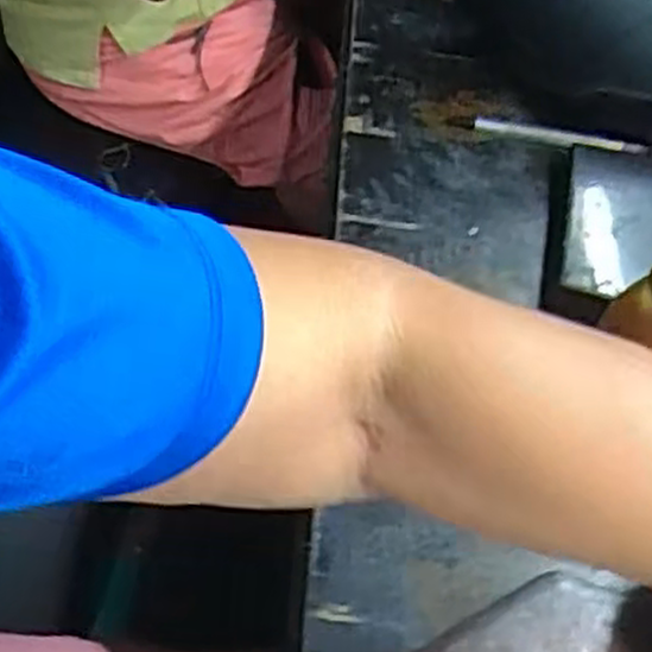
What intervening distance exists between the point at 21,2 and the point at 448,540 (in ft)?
2.14

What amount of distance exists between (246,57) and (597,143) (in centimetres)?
36.9

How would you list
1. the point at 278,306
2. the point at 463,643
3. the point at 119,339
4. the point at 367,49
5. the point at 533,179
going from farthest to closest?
the point at 367,49
the point at 533,179
the point at 463,643
the point at 278,306
the point at 119,339

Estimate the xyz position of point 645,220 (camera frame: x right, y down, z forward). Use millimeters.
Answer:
(189, -64, 558)

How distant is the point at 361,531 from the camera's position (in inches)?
17.44

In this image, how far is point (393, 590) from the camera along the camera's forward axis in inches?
17.07

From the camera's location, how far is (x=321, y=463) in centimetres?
30.3

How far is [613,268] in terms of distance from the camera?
532 mm

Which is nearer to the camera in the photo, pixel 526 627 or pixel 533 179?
pixel 526 627

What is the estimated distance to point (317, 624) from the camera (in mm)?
418

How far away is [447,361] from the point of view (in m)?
0.27

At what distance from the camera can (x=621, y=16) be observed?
1.846 feet

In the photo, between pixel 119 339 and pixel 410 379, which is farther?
pixel 410 379

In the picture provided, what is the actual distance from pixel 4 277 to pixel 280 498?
0.14 m

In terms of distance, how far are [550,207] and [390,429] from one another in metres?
0.33

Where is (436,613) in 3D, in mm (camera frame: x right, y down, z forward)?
(48, 124, 429)

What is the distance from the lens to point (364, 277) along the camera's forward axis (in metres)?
0.29

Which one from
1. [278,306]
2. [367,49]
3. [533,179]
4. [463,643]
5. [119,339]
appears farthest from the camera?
[367,49]

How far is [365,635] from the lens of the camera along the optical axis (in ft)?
1.38

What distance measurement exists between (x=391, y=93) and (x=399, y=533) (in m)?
0.32

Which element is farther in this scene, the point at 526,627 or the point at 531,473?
the point at 526,627

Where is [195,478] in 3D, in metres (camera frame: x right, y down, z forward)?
(-0.040, 0.046, 0.290)

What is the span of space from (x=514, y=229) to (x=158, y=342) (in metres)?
0.38
